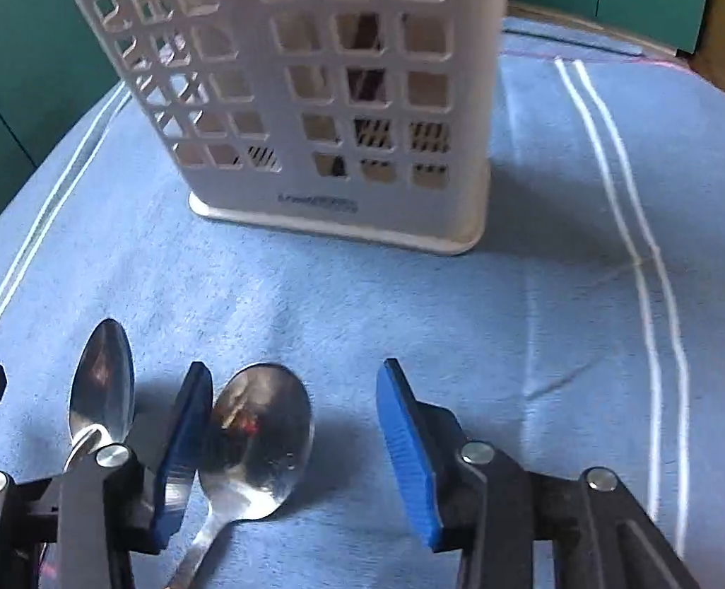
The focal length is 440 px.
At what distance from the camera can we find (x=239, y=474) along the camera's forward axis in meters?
0.126

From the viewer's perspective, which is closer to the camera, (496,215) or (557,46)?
(496,215)

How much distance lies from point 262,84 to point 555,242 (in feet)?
0.432

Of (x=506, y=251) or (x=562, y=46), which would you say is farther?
(x=562, y=46)

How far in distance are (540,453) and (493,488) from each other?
71 mm

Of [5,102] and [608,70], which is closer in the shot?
[608,70]

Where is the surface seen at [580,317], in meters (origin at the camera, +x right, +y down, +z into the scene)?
(0.085, 0.010, 0.155)

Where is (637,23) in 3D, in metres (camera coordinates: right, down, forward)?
(1.055, -0.933, 1.122)

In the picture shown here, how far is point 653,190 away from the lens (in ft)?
0.590

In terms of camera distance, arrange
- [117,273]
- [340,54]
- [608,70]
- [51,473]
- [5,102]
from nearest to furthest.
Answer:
[340,54]
[51,473]
[117,273]
[608,70]
[5,102]

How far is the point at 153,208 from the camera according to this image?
0.672ft

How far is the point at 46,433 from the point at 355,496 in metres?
0.130

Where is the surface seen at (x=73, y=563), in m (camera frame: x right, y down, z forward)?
(-0.041, 0.042, 0.045)

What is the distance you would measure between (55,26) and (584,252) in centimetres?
72.3

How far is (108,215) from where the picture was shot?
20.6cm

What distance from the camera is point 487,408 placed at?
0.467ft

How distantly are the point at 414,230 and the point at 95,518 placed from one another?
14.7 centimetres

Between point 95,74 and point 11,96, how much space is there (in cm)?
16.3

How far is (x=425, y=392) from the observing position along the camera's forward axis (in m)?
0.147

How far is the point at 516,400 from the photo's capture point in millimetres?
142

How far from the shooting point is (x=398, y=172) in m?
0.145

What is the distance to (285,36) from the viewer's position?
0.351 feet

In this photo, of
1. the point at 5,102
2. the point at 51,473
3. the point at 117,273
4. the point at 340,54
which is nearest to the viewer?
the point at 340,54
